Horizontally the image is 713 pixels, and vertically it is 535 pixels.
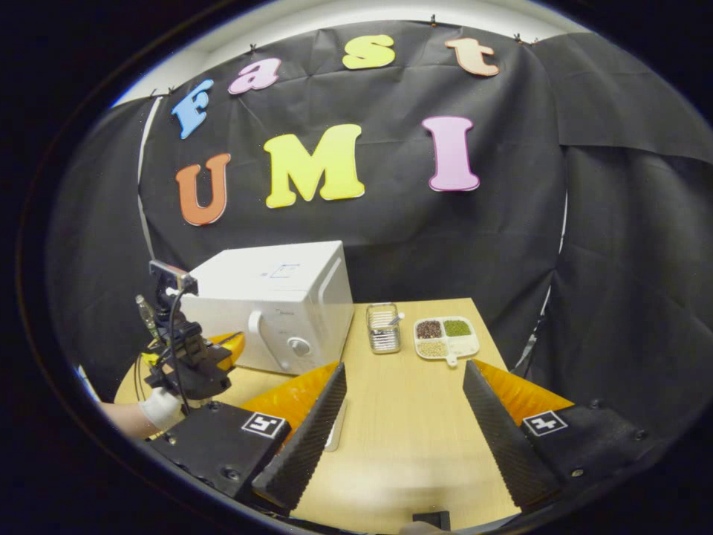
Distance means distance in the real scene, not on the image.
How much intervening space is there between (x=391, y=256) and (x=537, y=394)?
752 mm

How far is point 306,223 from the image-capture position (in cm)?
83.9

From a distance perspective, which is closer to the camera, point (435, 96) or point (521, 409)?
point (521, 409)

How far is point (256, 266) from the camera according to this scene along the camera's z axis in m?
0.55

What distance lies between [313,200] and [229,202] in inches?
14.08

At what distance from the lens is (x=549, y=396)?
67 millimetres

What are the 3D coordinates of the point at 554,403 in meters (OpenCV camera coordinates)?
(0.086, 0.071, 0.061)

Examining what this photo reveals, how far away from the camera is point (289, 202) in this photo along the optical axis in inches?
32.20

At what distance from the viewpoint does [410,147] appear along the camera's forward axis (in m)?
0.67

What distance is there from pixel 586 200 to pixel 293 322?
36.05 inches

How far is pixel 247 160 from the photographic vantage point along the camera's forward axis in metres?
0.75

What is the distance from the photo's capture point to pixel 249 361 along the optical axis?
506 millimetres

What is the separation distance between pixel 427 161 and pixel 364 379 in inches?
28.63

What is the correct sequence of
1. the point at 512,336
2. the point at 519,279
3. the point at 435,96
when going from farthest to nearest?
the point at 512,336 → the point at 519,279 → the point at 435,96

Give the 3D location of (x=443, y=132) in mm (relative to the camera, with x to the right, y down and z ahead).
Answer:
(255, -498, 611)

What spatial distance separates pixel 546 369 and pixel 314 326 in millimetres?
1053

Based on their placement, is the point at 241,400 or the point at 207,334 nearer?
the point at 241,400

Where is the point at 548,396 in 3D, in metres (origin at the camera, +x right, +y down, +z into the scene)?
(0.087, 0.071, 0.068)

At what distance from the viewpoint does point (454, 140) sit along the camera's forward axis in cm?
61.2

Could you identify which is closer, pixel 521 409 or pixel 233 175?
pixel 521 409

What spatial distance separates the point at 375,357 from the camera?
21.57 inches

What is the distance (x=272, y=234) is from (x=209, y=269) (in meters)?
0.34

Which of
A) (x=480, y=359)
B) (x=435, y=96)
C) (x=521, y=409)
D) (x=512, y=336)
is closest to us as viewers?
(x=521, y=409)
